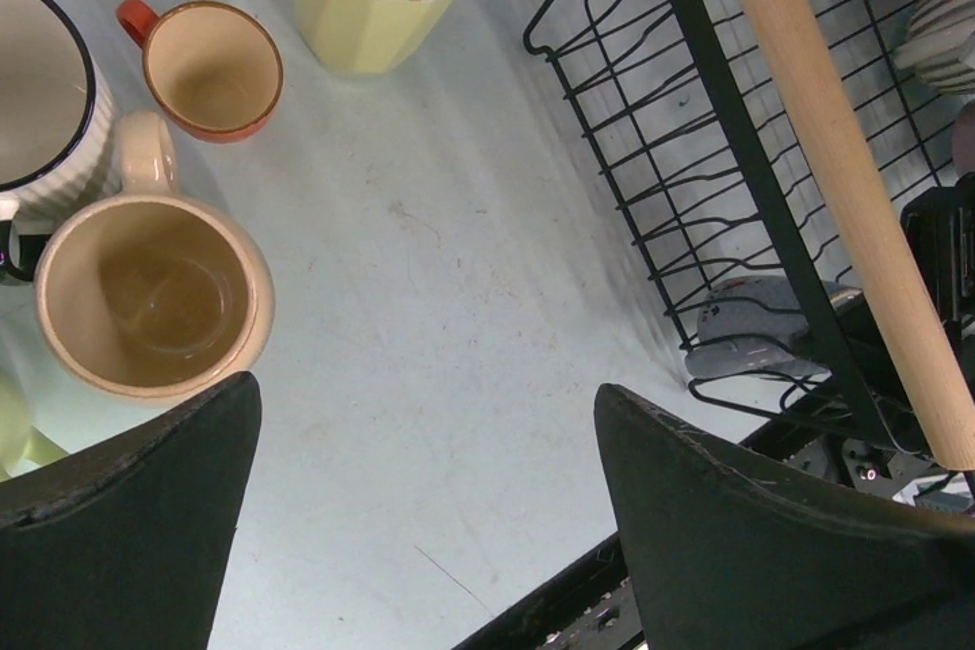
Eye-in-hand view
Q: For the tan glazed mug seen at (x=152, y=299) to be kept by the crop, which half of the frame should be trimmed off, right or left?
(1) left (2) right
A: 2
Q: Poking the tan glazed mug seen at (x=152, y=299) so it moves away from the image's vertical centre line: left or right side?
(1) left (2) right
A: 2
